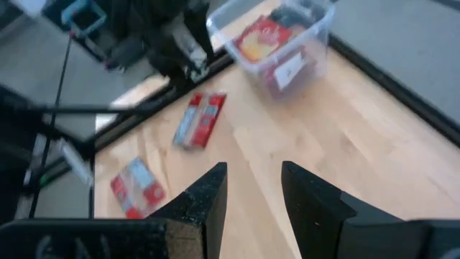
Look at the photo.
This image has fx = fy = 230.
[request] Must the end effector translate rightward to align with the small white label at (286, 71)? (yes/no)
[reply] yes
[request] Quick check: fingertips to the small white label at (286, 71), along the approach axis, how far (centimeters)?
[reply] around 36.1 cm
